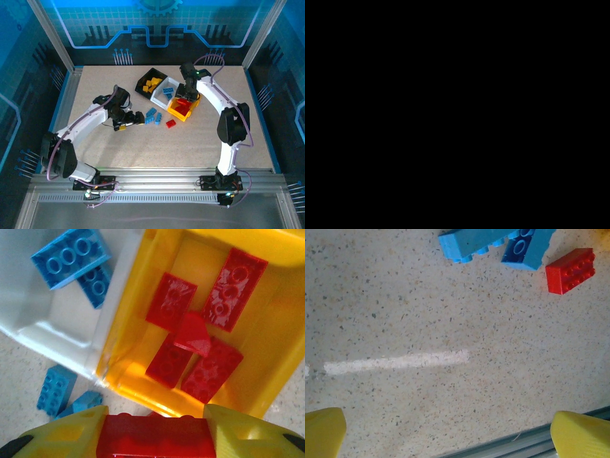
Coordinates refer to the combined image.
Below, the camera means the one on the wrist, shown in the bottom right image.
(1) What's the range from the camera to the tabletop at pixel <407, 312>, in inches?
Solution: About 7in.
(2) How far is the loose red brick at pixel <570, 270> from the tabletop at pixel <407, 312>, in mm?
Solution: About 175mm.
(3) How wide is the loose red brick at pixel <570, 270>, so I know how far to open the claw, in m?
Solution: About 0.04m.
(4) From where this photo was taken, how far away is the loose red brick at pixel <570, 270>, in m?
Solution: About 0.22m.
